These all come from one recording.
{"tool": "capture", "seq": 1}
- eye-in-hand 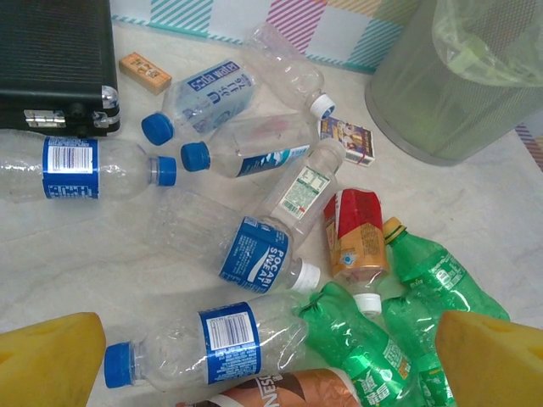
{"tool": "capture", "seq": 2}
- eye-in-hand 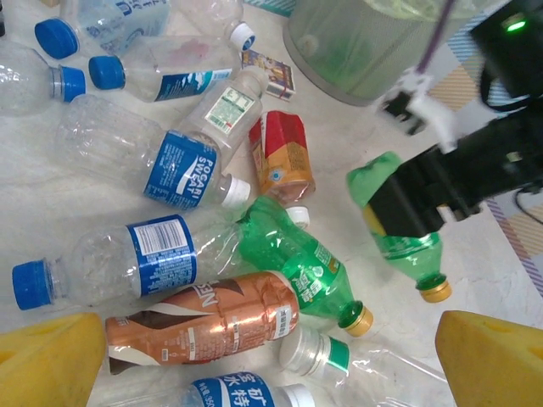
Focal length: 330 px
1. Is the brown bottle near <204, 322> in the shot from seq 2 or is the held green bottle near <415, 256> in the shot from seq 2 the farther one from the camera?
the held green bottle
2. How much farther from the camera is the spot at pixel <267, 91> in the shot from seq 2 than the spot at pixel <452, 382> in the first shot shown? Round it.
38 cm
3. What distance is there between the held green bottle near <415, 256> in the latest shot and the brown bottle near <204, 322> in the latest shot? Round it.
approx. 22 cm
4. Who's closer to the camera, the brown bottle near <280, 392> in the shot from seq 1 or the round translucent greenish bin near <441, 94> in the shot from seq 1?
the brown bottle
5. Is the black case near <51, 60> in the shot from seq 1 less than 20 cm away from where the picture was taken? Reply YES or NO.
NO
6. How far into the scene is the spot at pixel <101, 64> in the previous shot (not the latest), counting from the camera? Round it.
approx. 33 cm
